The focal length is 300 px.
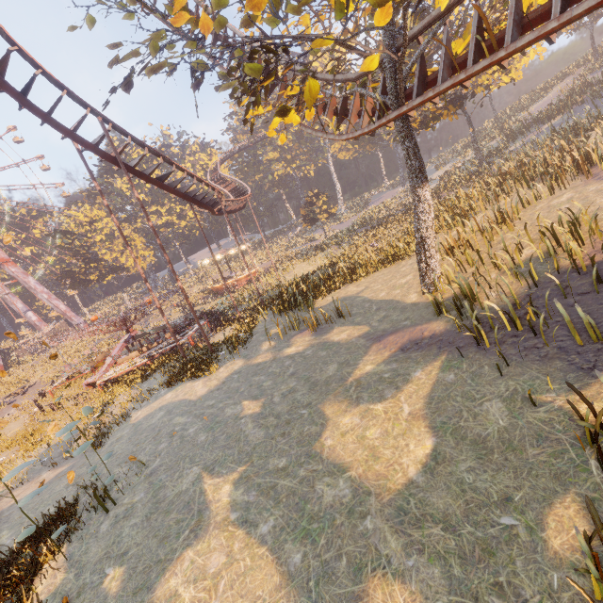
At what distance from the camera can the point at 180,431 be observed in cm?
977

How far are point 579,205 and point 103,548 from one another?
51.1ft

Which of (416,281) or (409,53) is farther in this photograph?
(409,53)

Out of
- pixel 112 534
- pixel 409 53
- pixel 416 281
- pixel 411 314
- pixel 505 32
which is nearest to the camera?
pixel 112 534

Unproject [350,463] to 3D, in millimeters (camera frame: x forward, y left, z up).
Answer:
(6145, -1008, -3293)

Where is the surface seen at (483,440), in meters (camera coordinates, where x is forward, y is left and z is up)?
(5.48, -3.31, -2.52)

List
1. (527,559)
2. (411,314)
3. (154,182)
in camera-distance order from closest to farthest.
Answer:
(527,559)
(411,314)
(154,182)

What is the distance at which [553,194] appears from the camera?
45.6 feet

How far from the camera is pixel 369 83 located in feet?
37.6

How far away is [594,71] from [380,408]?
49.9 m

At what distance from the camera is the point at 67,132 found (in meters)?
12.5

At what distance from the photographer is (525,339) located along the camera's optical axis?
704cm

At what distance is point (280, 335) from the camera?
14953mm

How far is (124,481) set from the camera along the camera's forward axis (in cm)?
810

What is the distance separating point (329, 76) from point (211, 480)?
49.8 ft

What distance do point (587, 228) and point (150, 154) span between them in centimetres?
7279

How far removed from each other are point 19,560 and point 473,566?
9.61 meters

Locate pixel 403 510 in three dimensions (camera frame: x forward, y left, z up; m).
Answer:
(4.90, -1.66, -3.39)

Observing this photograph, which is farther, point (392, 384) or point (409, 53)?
point (409, 53)

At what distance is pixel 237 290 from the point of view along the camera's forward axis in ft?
128

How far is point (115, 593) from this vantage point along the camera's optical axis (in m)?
5.33

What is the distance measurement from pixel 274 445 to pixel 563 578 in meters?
5.45

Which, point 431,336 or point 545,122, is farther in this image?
point 545,122
